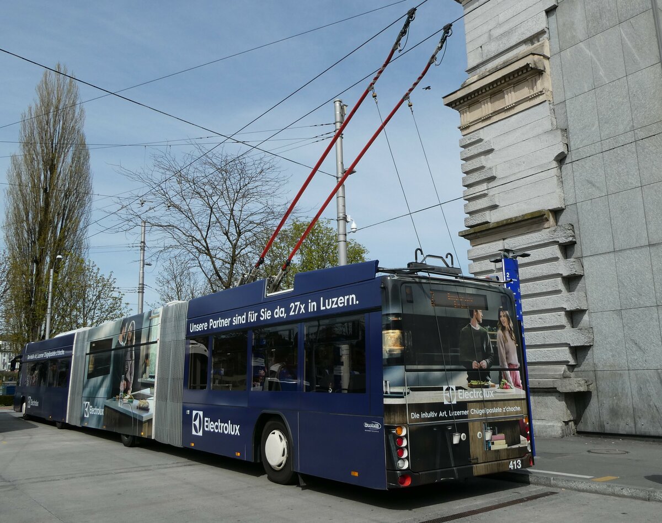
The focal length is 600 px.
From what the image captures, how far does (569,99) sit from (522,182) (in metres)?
2.08

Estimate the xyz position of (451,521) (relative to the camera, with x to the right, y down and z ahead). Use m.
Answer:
(1.34, 2.88, 6.66)

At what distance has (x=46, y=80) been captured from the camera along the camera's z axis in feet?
133

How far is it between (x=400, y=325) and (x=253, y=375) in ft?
11.2

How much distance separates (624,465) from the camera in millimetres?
9070

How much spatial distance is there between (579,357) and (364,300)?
7.46 metres

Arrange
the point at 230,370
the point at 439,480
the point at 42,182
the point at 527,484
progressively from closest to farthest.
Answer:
the point at 439,480 → the point at 527,484 → the point at 230,370 → the point at 42,182

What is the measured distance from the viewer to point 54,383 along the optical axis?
65.8 ft

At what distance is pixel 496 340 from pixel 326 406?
2476mm

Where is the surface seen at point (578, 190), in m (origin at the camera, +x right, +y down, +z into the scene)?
(5.40, -1.55, 13.11)

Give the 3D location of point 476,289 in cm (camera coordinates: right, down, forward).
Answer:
(200, 38, 824)

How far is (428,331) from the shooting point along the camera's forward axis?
7.45 metres

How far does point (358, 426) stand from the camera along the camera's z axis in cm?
737

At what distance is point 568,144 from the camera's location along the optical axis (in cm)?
1345

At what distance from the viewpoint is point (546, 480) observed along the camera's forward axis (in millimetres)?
8375

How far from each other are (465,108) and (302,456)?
10.7 m

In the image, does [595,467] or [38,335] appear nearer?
[595,467]

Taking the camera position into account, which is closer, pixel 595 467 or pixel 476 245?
pixel 595 467

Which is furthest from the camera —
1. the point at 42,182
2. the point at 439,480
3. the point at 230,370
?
the point at 42,182

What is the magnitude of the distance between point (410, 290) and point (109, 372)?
11078 mm

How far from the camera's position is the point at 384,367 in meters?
7.12

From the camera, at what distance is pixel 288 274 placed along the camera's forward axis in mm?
27516
